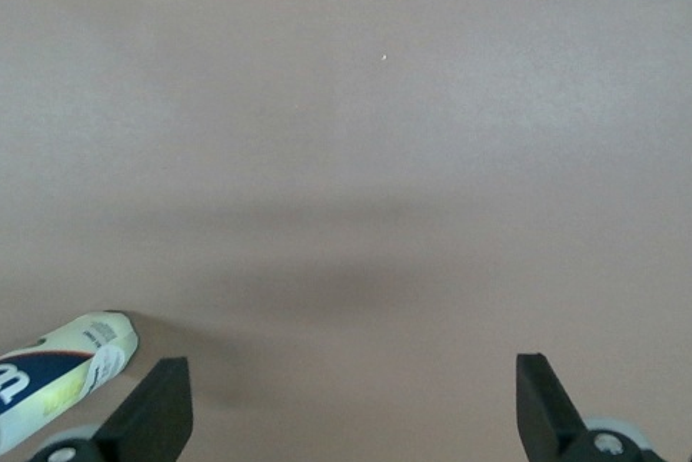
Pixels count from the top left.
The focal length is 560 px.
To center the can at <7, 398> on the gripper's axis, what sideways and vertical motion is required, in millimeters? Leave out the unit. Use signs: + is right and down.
-283, 151
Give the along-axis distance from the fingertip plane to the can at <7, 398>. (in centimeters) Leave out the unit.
24.6
